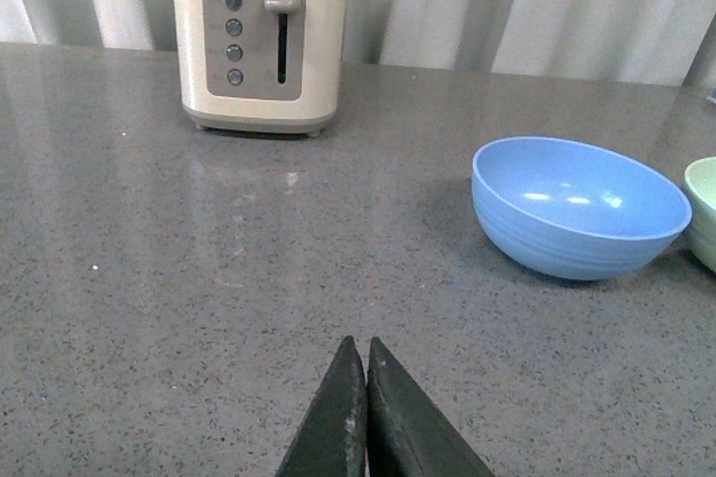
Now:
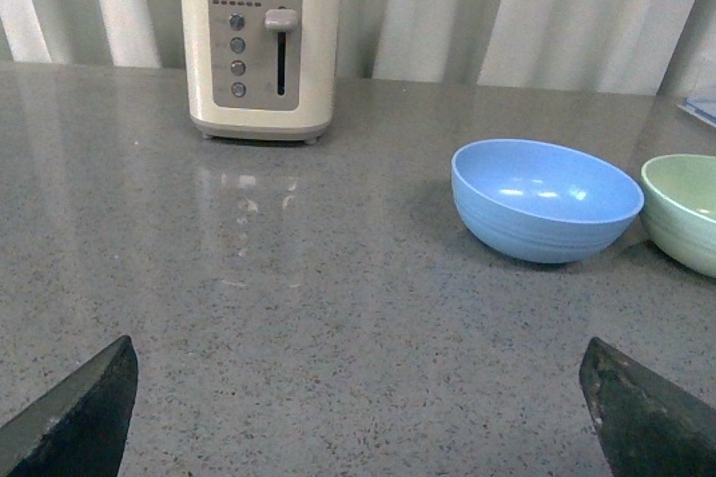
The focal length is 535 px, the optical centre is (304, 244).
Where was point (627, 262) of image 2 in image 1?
[665, 278]
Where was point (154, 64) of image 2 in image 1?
[146, 46]
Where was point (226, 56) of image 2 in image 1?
[221, 40]
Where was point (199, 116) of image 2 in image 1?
[192, 106]
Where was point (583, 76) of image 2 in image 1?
[603, 65]
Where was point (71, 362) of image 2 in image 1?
[36, 398]
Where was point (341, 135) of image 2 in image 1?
[346, 127]
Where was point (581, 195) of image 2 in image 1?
[616, 202]
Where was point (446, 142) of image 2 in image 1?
[460, 136]
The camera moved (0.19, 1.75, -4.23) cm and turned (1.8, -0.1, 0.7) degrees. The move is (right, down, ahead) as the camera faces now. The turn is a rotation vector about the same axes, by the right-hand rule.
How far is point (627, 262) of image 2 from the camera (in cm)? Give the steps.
Same point in image 1: (665, 278)
Lens distortion: small
Without the rotation = (665, 278) rotated by (-1.8, 0.1, -0.7) degrees = (668, 291)
Shift in x = 668 - 627 = 41 px
Pixels from centre = 668 - 304 = 364 px
Depth = (focal length * move right - pixels from centre * move ahead) / shift = (535 * 0.19 - 364 * (-4.23)) / 41 = (101.65 - (-1539.72)) / 41 = 1641.37 / 41 = 40.0 cm
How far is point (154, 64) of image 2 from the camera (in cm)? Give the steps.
Same point in image 1: (146, 46)
Lens distortion: small
Without the rotation = (146, 46) rotated by (-1.8, 0.1, -0.7) degrees = (146, 67)
Shift in x = 146 - 154 = -8 px, too small to triangulate
Depth ≈ 80.0 cm
